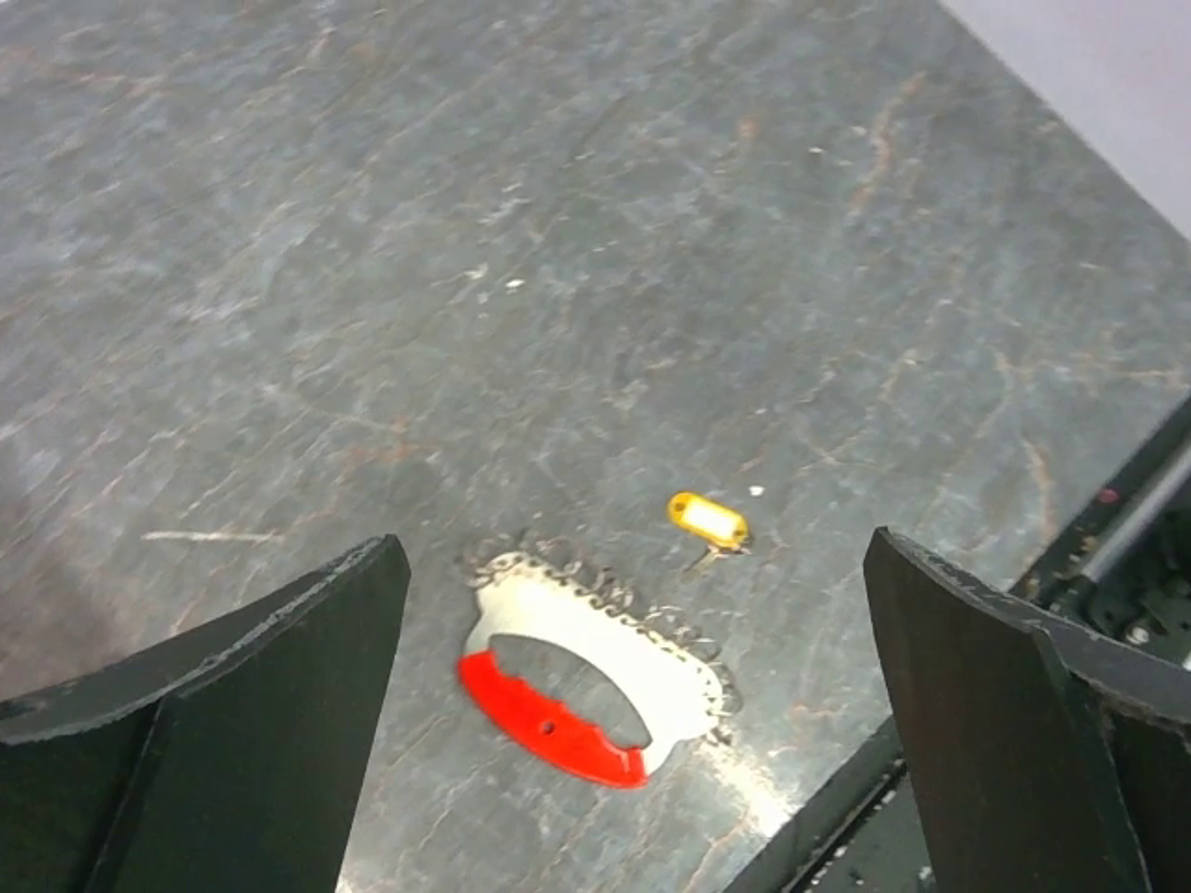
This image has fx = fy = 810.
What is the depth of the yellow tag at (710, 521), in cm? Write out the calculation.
Actual size ≈ 5.2 cm
Endpoints: (671, 502), (747, 540)
Apparent size = sqrt((747 - 671)^2 + (540 - 502)^2) = 85 px
Depth = focal length * actual size / apparent size = 810 * 5.2 / 85 = 49.6 cm
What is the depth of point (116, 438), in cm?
43.5
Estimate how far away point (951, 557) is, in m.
0.514
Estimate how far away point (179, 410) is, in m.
0.447
